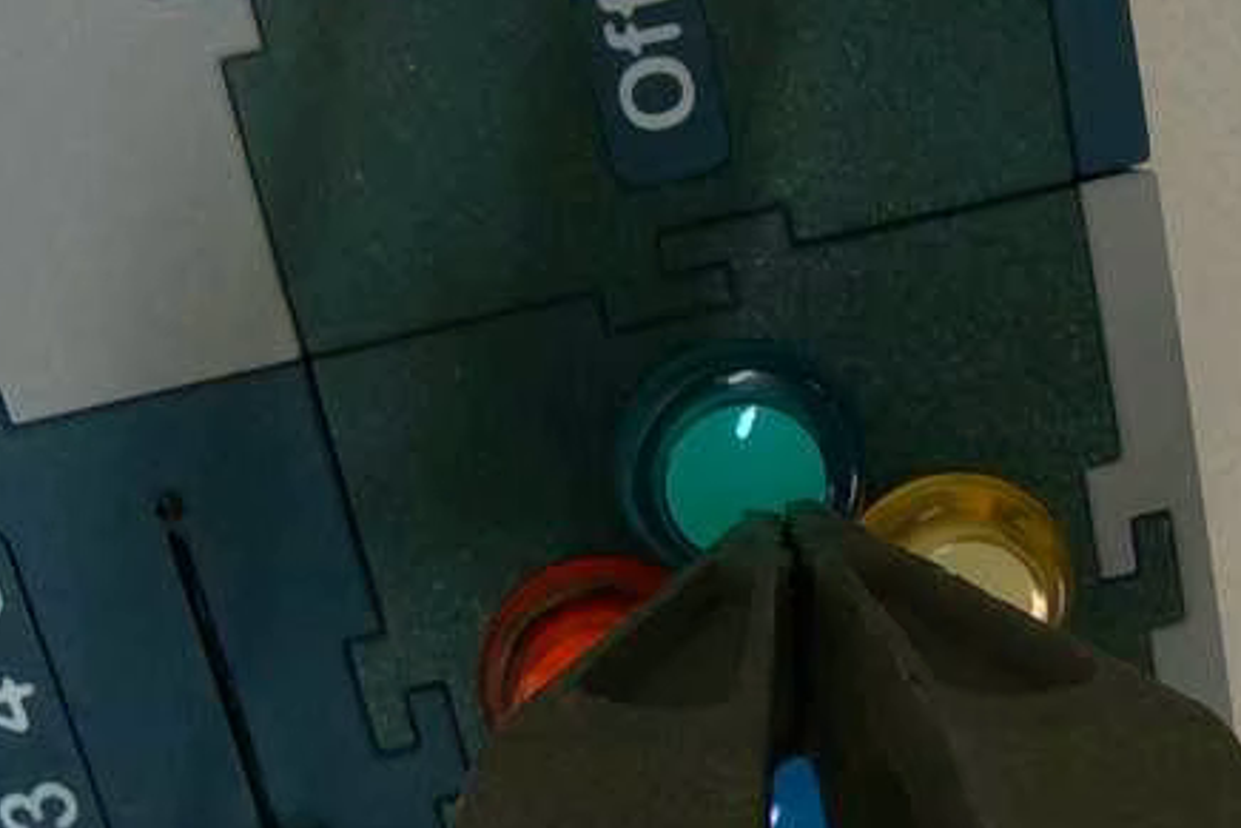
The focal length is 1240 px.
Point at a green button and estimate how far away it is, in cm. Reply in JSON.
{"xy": [744, 459], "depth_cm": 14.9}
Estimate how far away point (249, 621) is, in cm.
15.5
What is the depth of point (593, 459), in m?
0.155
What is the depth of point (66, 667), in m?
0.154
